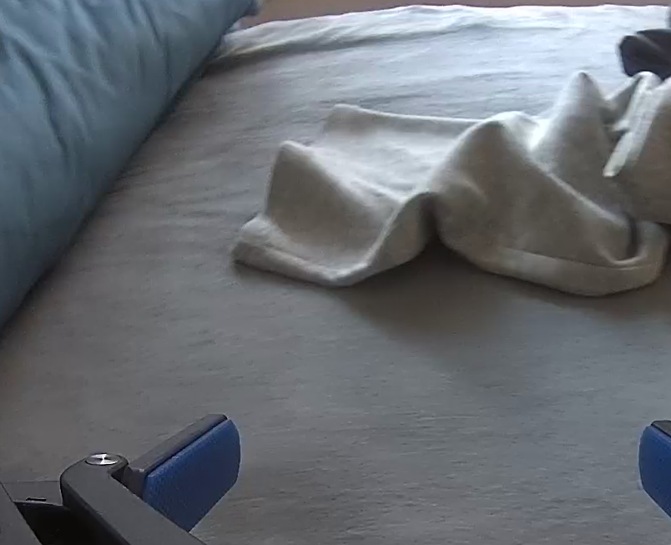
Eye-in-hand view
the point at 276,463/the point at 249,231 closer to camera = point at 276,463
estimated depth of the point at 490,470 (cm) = 27.9
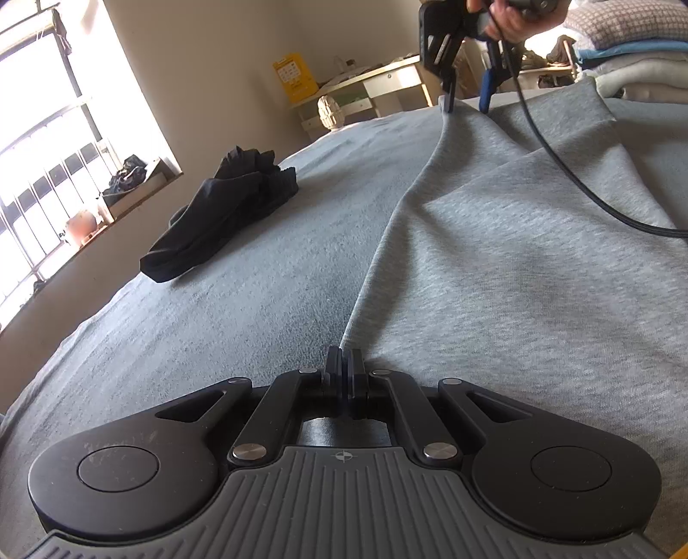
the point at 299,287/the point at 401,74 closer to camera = point at 299,287
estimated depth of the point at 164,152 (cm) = 119.1
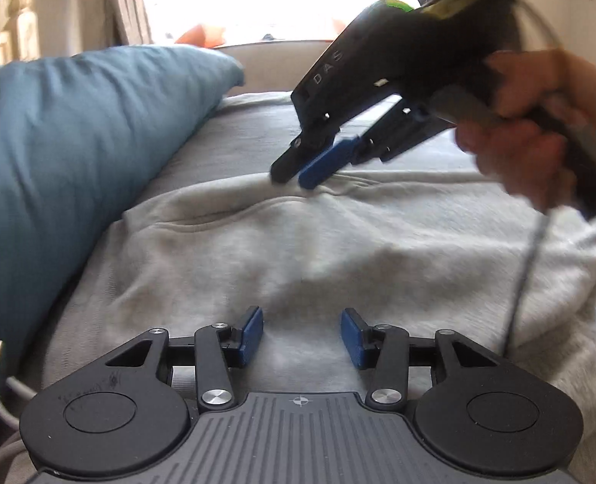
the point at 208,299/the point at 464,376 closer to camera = point at 464,376
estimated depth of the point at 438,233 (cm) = 21.1
